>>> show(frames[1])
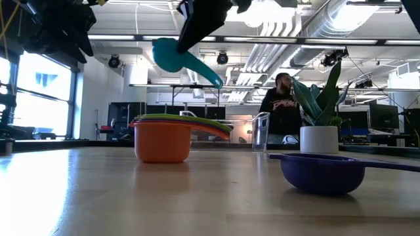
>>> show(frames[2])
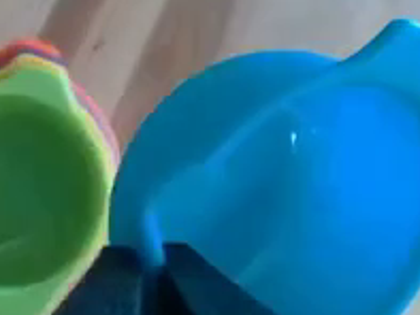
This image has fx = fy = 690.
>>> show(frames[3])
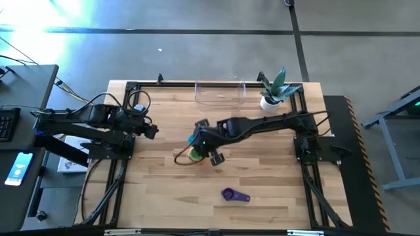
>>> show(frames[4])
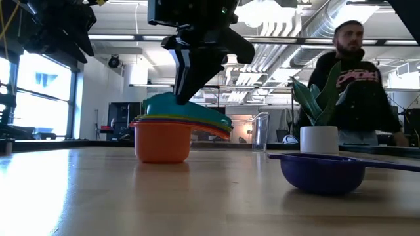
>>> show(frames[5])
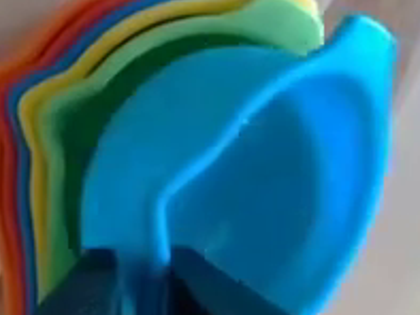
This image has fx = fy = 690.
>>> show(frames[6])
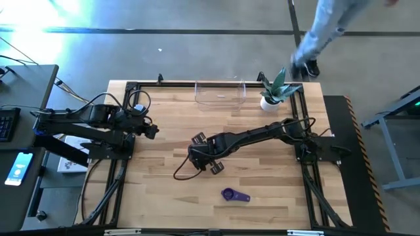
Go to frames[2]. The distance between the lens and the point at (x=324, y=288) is 13.5 cm.
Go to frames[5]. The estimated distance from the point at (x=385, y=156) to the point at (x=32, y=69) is 7.2 cm.
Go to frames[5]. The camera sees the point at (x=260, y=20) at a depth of 13.5 cm.
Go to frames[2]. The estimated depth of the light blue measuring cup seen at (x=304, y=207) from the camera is 13.0 cm.
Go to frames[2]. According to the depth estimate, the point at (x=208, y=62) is 32.1 cm from the camera.
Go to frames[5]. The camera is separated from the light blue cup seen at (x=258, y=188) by 14.3 cm.
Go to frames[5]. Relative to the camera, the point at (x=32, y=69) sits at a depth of 12.3 cm.
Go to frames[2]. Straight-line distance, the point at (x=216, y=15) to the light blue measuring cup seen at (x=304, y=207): 21.0 cm.
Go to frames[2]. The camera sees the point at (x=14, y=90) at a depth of 20.9 cm.
